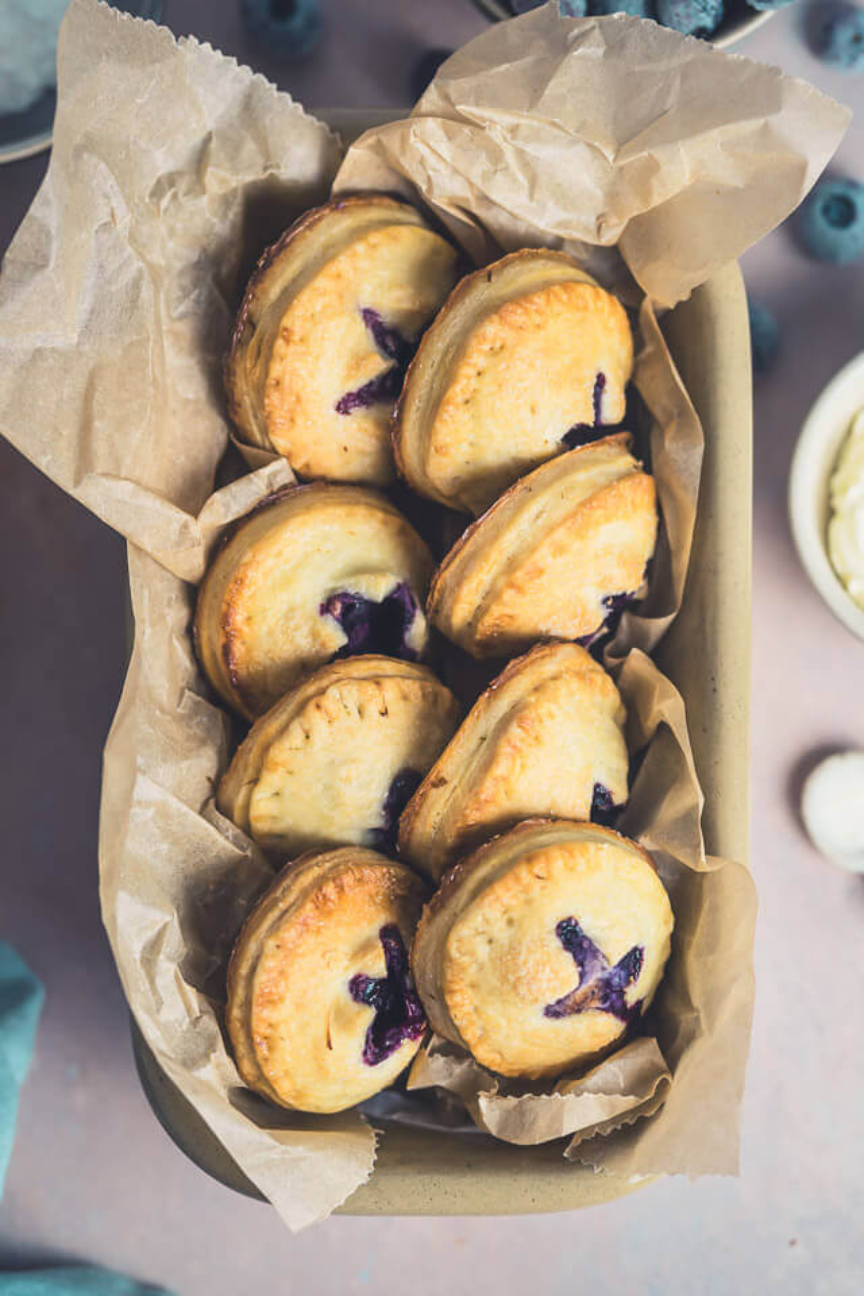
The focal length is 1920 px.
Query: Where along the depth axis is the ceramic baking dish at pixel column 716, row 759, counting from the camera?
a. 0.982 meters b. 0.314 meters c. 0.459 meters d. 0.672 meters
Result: c.
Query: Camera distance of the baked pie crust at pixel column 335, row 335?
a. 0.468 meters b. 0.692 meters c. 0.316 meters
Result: a.
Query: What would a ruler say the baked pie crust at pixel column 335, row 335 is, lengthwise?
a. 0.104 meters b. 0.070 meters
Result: b.
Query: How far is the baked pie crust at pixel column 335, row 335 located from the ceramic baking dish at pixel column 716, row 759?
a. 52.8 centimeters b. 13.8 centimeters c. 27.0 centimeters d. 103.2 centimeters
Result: b.
